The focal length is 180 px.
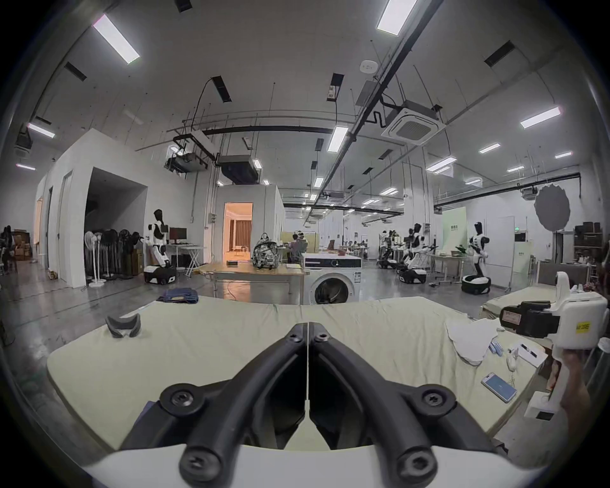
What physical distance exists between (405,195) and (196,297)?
26.043 feet

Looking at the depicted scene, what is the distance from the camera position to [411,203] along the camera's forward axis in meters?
6.374

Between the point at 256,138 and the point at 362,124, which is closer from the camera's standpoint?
the point at 362,124

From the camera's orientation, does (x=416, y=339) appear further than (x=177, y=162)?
No

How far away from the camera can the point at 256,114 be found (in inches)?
196.98

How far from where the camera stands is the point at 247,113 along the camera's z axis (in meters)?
4.918

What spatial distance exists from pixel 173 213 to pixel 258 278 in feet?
17.199

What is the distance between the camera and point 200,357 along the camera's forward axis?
49.5 cm

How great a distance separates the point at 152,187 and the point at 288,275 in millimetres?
5151

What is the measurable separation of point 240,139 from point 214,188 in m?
2.575

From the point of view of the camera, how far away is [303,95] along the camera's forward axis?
424.9 centimetres

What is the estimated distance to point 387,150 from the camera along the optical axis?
706.8 centimetres

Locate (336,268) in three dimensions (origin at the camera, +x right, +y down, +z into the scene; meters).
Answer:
(0.307, 0.235, 1.757)

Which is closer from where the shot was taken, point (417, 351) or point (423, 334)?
point (417, 351)

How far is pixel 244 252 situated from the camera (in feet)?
22.253

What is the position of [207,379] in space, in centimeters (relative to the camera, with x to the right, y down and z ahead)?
(-30.3, 41.6, 40.3)

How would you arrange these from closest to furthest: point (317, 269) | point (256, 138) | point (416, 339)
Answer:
point (416, 339) → point (317, 269) → point (256, 138)

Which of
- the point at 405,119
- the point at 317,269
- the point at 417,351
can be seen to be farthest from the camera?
the point at 405,119

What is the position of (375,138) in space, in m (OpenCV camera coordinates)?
(2.895, -4.407, 6.356)

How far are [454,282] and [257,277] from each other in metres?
5.105

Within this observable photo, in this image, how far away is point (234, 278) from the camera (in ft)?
4.866

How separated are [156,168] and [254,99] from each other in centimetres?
364.7

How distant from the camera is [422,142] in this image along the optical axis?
3.055m
